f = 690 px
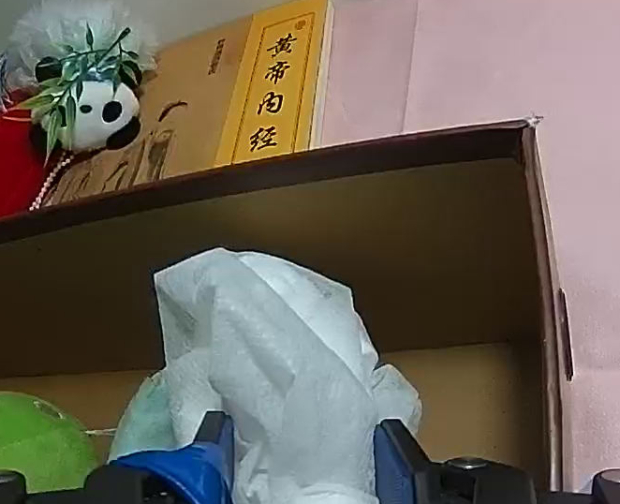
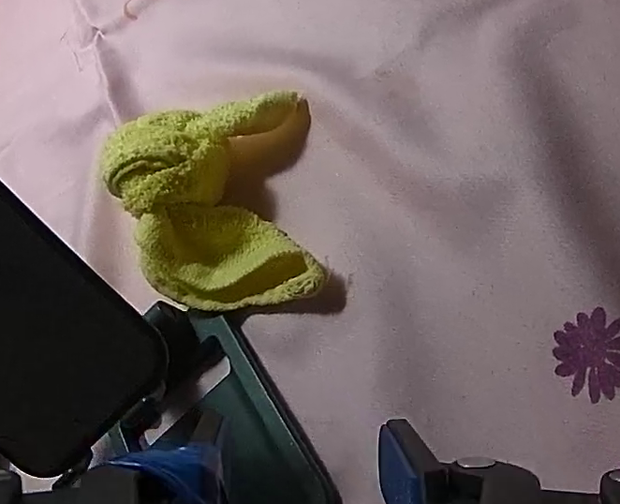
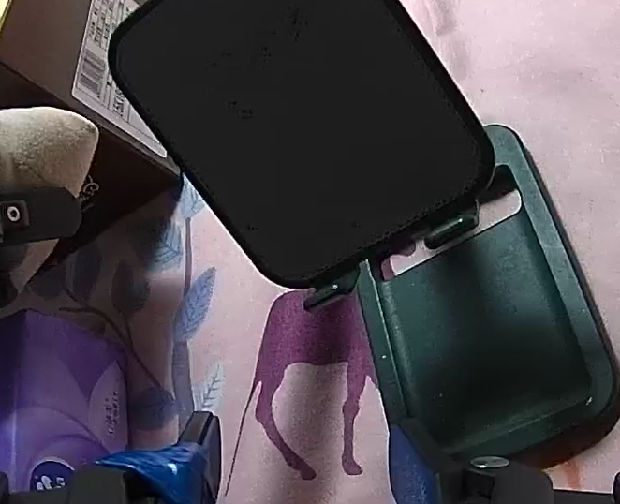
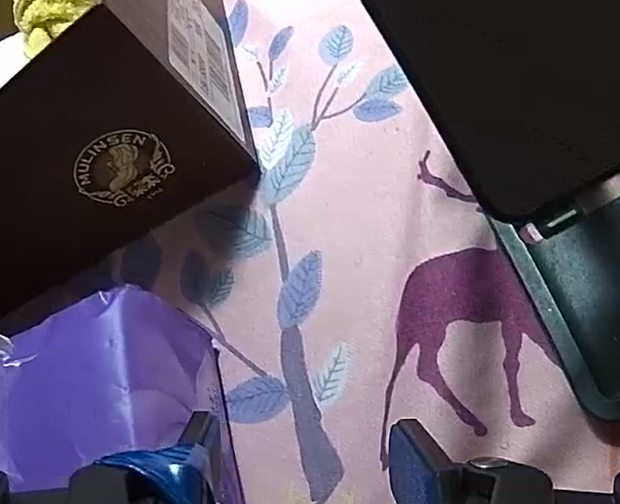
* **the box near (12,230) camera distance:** 31.1 cm
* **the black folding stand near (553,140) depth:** 17.7 cm
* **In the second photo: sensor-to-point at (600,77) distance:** 22.6 cm
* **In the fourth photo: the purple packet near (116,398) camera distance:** 21.6 cm
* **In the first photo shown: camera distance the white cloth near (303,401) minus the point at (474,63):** -24.4 cm
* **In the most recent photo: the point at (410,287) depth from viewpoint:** 25.1 cm
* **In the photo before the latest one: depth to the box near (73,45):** 30.4 cm
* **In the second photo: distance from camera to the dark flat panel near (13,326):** 19.5 cm
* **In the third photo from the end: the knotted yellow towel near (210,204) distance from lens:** 28.2 cm
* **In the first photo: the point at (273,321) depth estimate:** 13.6 cm
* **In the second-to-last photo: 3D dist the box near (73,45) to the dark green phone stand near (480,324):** 22.3 cm
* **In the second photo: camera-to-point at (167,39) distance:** 39.0 cm
